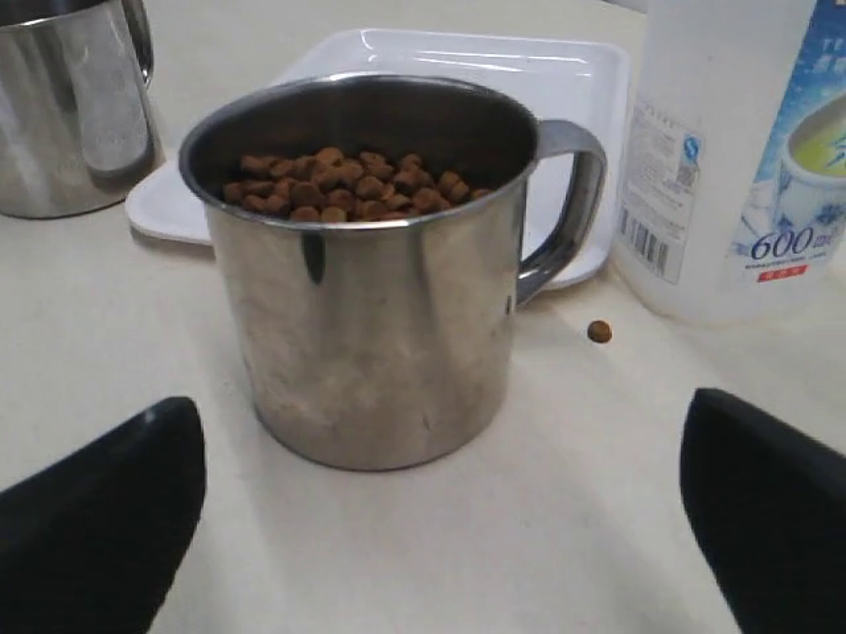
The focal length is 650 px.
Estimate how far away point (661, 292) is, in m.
0.22
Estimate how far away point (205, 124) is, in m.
0.17
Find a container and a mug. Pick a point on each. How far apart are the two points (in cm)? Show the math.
Container: at (732, 214), depth: about 18.9 cm
Mug: at (377, 324), depth: about 14.1 cm
Offset across the image: about 10.3 cm
Depth offset = 18.9 - 14.1 = 4.8 cm
Distance = sqrt(offset across the image^2 + depth offset^2) = sqrt(10.3^2 + 4.8^2) = 11.4 cm
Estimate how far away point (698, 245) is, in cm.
19.9
